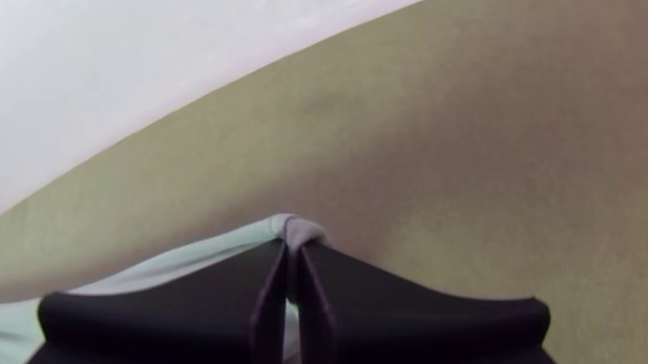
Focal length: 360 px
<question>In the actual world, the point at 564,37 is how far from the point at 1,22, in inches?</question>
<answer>11.7 inches</answer>
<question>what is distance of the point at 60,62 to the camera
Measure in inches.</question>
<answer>6.6 inches</answer>
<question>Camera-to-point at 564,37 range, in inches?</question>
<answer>5.1 inches</answer>
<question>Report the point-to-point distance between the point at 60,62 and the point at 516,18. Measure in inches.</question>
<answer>10.0 inches</answer>
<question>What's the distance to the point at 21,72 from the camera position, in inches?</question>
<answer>6.4 inches</answer>
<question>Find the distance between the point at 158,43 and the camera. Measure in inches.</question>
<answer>7.0 inches</answer>
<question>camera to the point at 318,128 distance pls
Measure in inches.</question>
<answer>6.4 inches</answer>
